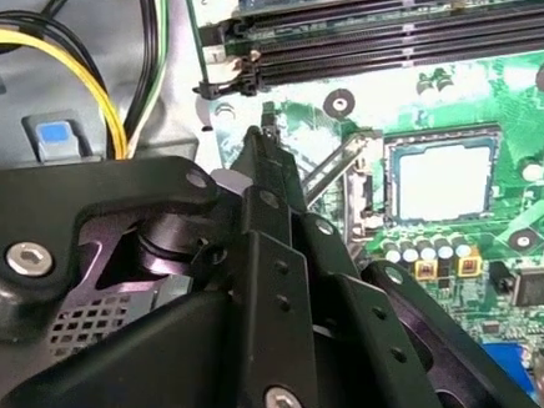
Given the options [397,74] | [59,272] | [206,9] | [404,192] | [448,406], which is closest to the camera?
[59,272]

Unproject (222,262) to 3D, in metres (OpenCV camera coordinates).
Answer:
(-0.011, 0.012, 0.105)

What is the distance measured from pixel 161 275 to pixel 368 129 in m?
0.12

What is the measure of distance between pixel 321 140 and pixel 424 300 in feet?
0.30

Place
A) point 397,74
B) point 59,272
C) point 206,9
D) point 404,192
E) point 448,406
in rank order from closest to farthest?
point 59,272 < point 448,406 < point 206,9 < point 397,74 < point 404,192

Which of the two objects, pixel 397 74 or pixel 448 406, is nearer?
pixel 448 406

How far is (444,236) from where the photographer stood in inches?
8.88

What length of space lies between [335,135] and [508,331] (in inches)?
5.72

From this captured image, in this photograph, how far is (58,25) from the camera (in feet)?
0.45

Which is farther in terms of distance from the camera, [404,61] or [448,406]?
[404,61]

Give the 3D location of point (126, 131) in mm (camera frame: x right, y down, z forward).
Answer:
(-55, -27, 181)

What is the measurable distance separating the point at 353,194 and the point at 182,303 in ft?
0.45

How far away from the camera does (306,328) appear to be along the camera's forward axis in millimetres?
83

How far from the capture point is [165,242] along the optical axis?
11.3cm

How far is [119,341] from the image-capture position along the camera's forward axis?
71 millimetres

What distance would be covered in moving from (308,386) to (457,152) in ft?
0.48

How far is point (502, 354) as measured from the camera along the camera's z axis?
0.26 metres

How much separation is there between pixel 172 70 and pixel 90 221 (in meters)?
0.12

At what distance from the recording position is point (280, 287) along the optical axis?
8.9 cm

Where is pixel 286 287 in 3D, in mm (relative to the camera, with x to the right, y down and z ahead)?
(2, 15, 91)

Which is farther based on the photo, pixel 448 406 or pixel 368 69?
pixel 368 69

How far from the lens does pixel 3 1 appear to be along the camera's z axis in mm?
178

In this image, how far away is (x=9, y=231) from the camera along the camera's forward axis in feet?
0.24
